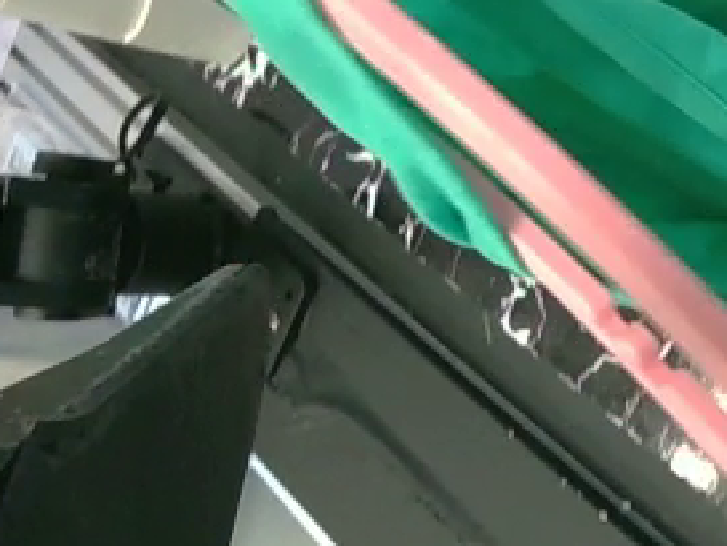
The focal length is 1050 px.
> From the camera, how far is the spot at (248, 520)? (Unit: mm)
644 mm
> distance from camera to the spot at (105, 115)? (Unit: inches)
30.6 in
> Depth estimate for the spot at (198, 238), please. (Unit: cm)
64.2 cm
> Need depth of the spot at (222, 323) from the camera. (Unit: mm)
135 mm
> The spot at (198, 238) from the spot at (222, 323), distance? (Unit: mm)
514 mm
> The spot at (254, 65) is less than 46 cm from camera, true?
no
